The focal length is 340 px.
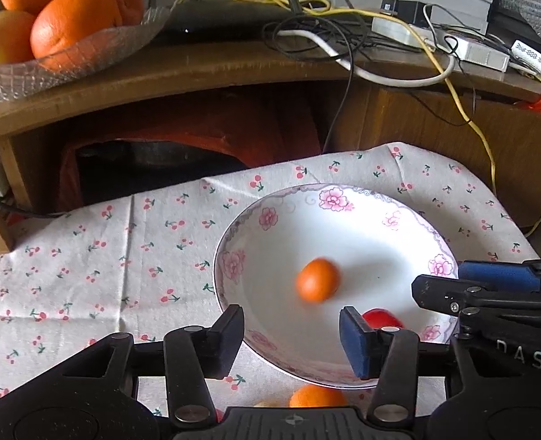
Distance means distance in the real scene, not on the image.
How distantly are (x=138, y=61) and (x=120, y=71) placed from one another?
0.026 metres

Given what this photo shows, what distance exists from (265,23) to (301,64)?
113 millimetres

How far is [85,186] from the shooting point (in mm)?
342

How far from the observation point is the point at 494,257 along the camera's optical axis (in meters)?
0.267

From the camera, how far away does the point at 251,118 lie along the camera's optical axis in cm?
38.4

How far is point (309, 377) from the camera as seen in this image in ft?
0.553

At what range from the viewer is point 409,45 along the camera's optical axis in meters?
0.411

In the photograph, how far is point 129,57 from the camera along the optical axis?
0.932 ft

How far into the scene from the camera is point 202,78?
0.259m

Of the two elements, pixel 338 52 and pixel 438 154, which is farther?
pixel 438 154

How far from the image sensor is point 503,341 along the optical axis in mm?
81

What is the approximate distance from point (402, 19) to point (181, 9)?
33.0cm

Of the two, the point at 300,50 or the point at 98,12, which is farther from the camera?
the point at 300,50

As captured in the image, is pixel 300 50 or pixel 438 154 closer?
pixel 300 50

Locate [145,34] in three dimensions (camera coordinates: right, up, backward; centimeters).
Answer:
(-11.3, 16.6, -25.3)

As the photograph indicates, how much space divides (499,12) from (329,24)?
57.6cm

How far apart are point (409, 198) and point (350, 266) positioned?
11.6 cm

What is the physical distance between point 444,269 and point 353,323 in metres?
0.150

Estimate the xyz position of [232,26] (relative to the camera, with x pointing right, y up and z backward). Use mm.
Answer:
(-46, 218, -335)

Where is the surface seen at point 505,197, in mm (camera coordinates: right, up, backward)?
(364, 39, -432)

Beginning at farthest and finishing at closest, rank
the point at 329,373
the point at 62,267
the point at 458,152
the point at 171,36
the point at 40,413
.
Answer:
the point at 458,152
the point at 171,36
the point at 62,267
the point at 329,373
the point at 40,413

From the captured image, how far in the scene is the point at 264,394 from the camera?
0.189 meters

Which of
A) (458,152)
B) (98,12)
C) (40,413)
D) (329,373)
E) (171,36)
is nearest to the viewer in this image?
(40,413)
